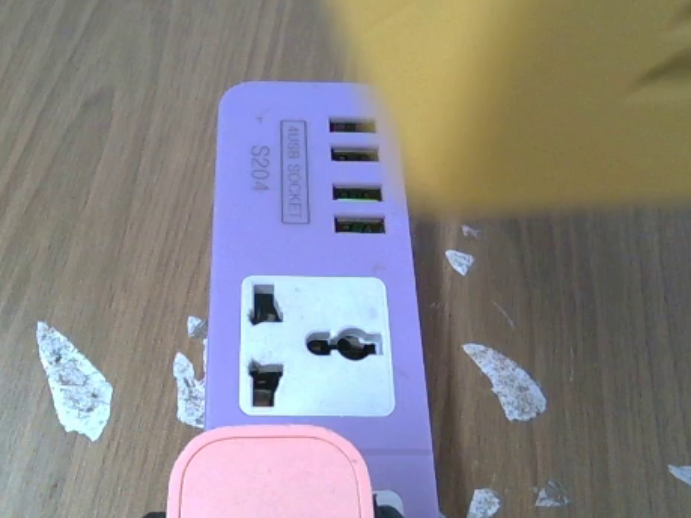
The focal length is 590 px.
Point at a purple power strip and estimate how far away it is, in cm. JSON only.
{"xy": [306, 149], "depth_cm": 15.3}
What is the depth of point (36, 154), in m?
0.186
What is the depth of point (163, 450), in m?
0.152
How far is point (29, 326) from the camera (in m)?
0.164
